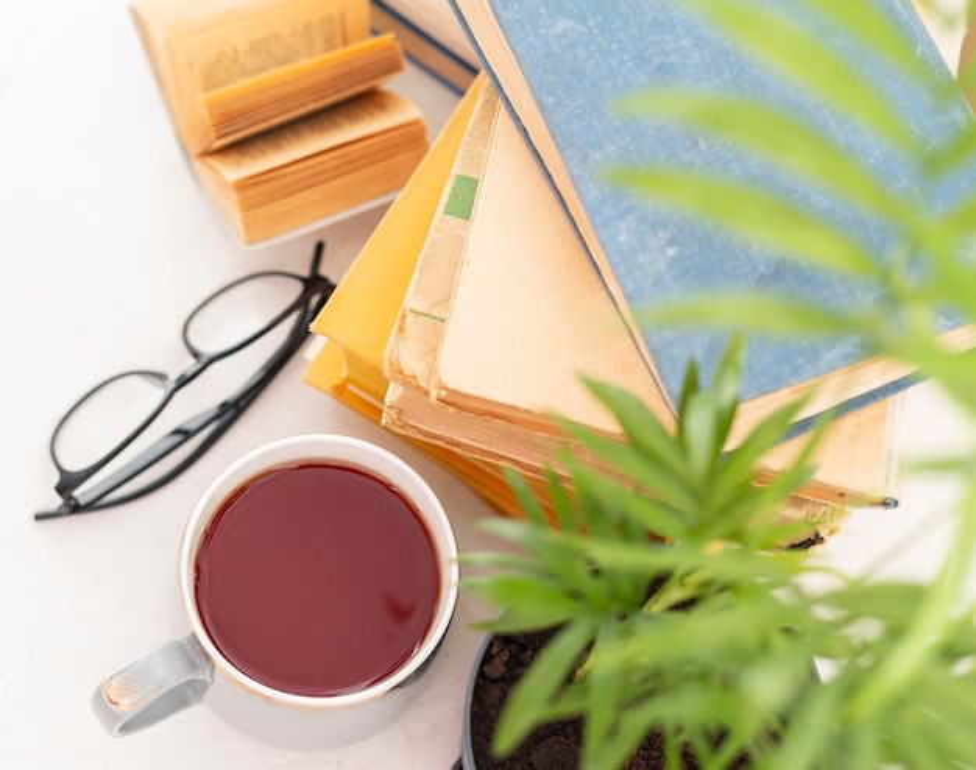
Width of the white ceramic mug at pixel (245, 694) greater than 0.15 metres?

no

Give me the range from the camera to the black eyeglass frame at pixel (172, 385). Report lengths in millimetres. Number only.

554

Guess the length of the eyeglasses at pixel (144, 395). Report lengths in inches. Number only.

5.3

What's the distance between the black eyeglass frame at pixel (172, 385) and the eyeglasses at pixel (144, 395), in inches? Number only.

0.4

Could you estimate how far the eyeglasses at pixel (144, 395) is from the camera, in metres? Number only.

0.555

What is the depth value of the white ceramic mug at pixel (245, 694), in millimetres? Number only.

492

